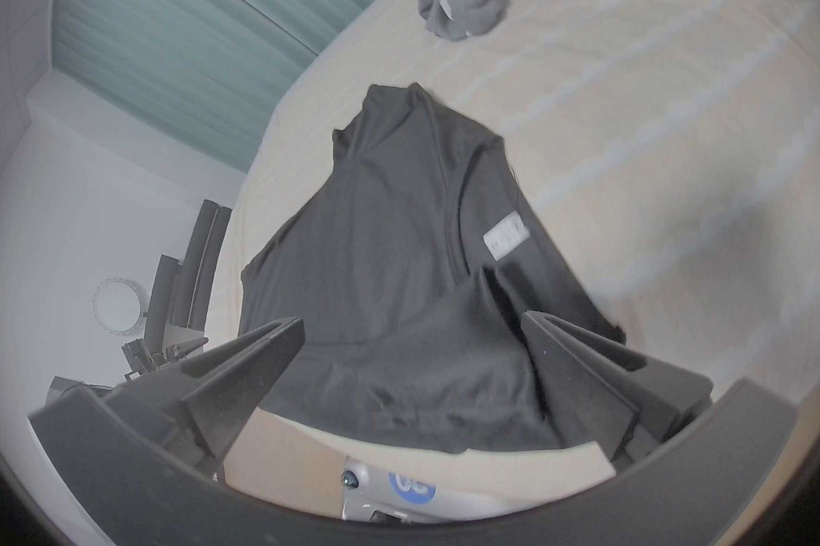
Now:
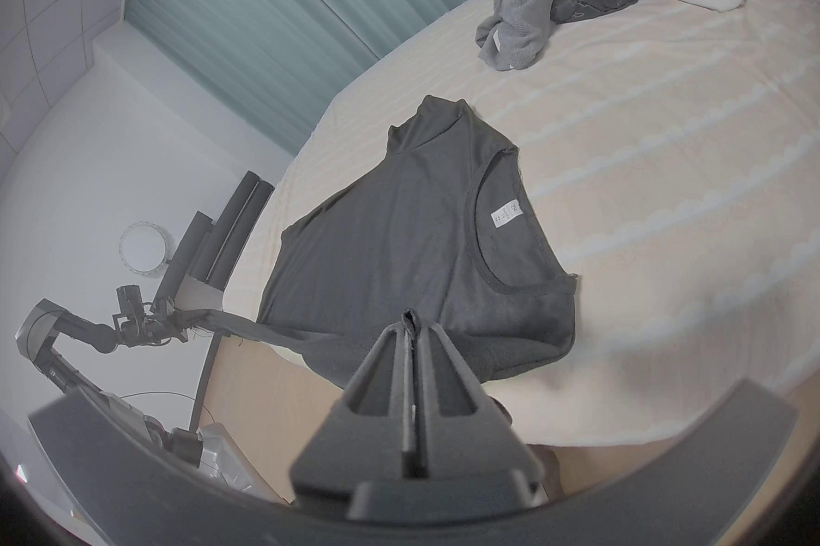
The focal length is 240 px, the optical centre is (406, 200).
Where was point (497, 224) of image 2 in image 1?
[496, 253]
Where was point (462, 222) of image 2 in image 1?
[445, 253]
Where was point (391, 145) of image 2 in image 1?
[338, 154]
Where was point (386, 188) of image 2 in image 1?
[340, 211]
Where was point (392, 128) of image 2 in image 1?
[336, 132]
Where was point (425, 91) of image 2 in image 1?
[369, 80]
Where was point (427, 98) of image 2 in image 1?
[372, 88]
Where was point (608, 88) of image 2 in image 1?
[603, 43]
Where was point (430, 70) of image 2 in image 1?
[372, 56]
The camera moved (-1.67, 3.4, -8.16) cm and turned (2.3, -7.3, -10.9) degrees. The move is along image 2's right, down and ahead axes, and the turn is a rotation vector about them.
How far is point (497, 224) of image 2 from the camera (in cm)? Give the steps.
In image 1: (496, 253)
Lens distortion: small
With the camera's turn undone = (496, 253) rotated by (-2.3, 7.3, 10.9) degrees = (520, 287)
Shift in y = 287 − 224 = 63 px
Pixels from centre = 287 − 200 = 87 px
Depth = (focal length × move down − pixels from centre × move ahead) ÷ shift = (240 × 3.4 − 87 × (-8.16)) ÷ 63 = (816 − (-709.92)) ÷ 63 = 1525.92 ÷ 63 = 24.2 cm
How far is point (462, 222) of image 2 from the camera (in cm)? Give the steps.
In image 1: (445, 253)
Lens distortion: small
With the camera's turn undone = (445, 253) rotated by (-2.3, 7.3, 10.9) degrees = (465, 274)
Shift in y = 274 − 222 = 52 px
Pixels from centre = 274 − 200 = 74 px
Depth = (focal length × move down − pixels from centre × move ahead) ÷ shift = (240 × 3.4 − 74 × (-8.16)) ÷ 52 = (816 − (-603.84)) ÷ 52 = 1419.84 ÷ 52 = 27.3 cm
